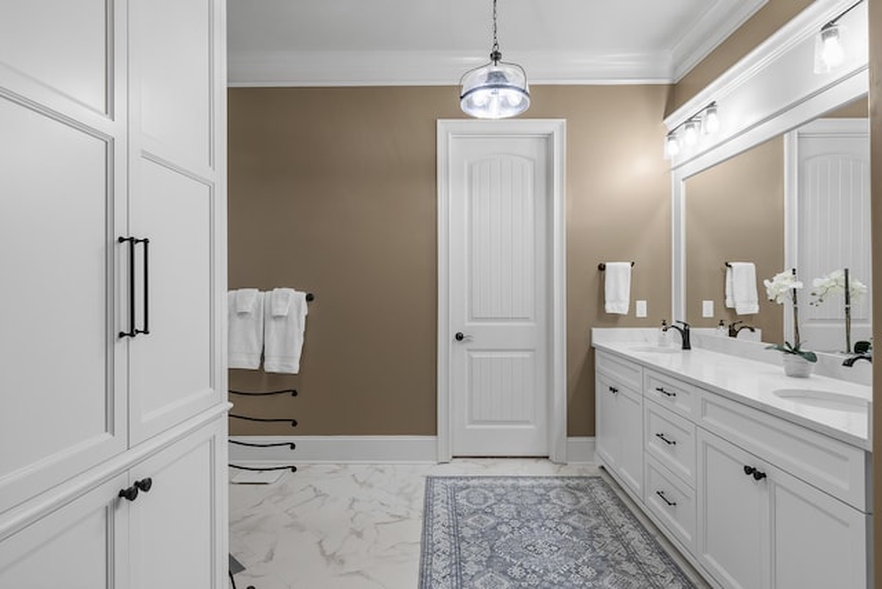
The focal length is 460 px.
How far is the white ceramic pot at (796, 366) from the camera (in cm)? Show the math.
Opposite edges: (783, 364), (813, 364)
Real span ≈ 13.0 cm
Span in the image = 813 - 783 = 30 px
Distance = focal length · real span / span in the image = 460 · 13.0 / 30 = 199.3 cm
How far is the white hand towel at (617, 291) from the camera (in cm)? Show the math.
Opposite edges: (619, 262), (616, 314)
Real span ≈ 35.9 cm
Span in the image = √((619 - 616)² + (314 - 262)²) = 52 px
Distance = focal length · real span / span in the image = 460 · 35.9 / 52 = 317.6 cm
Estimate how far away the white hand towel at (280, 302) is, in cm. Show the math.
Opposite edges: (282, 288), (282, 317)
Real span ≈ 19.7 cm
Span in the image = 317 - 288 = 29 px
Distance = focal length · real span / span in the image = 460 · 19.7 / 29 = 312.5 cm
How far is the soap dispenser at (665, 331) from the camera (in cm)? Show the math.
Opposite edges: (664, 319), (664, 346)
Real span ≈ 17.7 cm
Span in the image = 346 - 319 = 27 px
Distance = focal length · real span / span in the image = 460 · 17.7 / 27 = 301.6 cm
